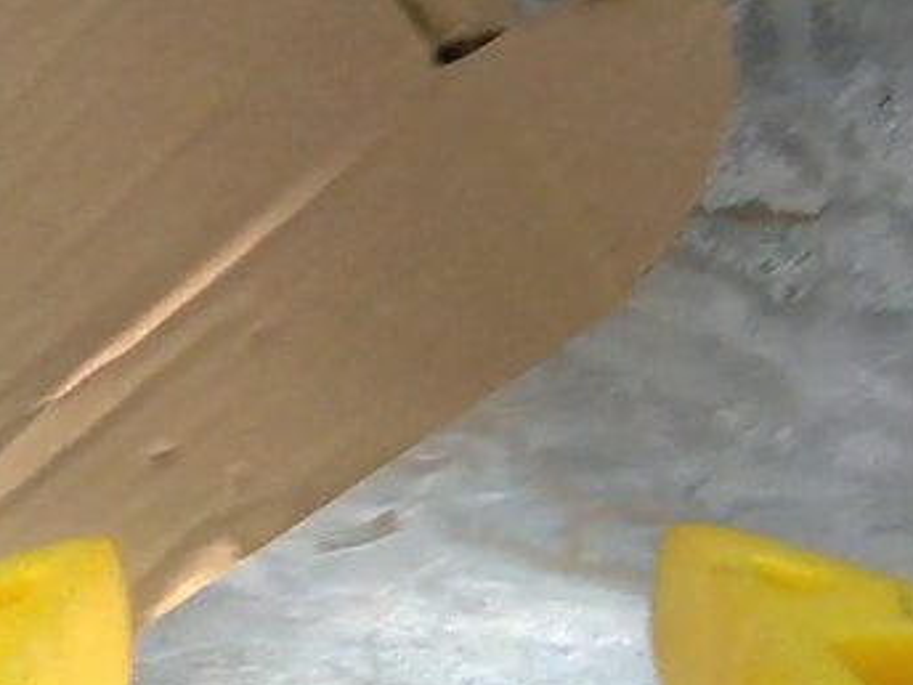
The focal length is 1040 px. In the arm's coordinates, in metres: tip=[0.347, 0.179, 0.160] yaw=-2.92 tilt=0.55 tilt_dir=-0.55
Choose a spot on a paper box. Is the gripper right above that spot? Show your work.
Paper box: pixel (33, 163)
Going straight down, the gripper lands at: (652, 305)
Offset right in the image ≈ -0.114 m
Offset up in the image ≈ 0.034 m
Image right, in the arm's axes = (cos(yaw), sin(yaw)) = (cos(-2.92), sin(-2.92)) = (-0.976, -0.220)
Image up, in the arm's axes = (-sin(yaw), cos(yaw)) = (0.220, -0.976)
Move = offset right × image right + offset up × image up = -0.114 × (-0.976, -0.220) + 0.034 × (0.220, -0.976) = (0.119, -0.008) m
New position = tip + move = (0.347, 0.179) + (0.119, -0.008) = (0.466, 0.171) m
Length of the move = √(0.119² + (-0.008)²) = 0.119 m
Lined up (within 0.02 m)? 0.119 ≥ 0.02, so no
